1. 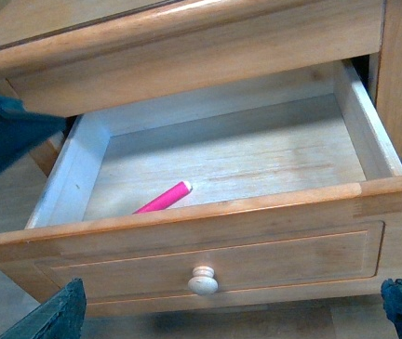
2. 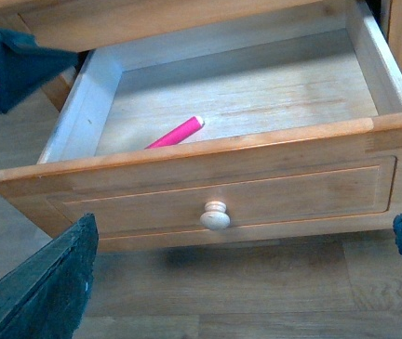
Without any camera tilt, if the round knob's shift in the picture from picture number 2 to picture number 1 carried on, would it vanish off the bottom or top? bottom
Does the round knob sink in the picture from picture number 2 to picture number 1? yes
